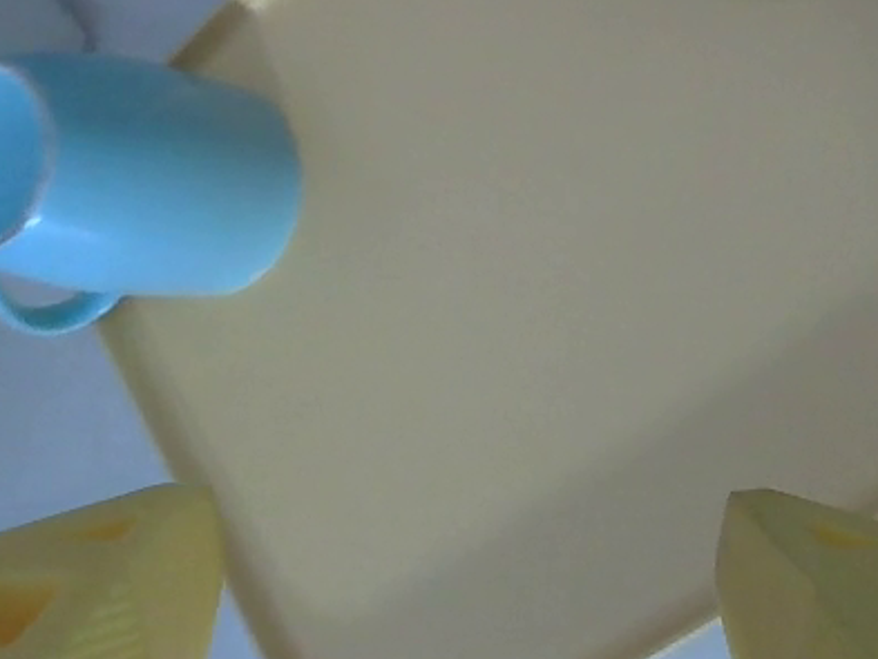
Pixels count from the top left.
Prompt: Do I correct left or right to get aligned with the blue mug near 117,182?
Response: left

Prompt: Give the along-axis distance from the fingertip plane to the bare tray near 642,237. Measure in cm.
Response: 17.5

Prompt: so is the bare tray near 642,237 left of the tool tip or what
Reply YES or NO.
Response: NO

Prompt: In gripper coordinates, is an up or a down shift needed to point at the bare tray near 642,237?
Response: down

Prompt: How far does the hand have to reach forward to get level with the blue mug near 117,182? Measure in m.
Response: 0.161

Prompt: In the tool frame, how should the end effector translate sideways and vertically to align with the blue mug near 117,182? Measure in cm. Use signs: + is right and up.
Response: (-10.2, -3.3)

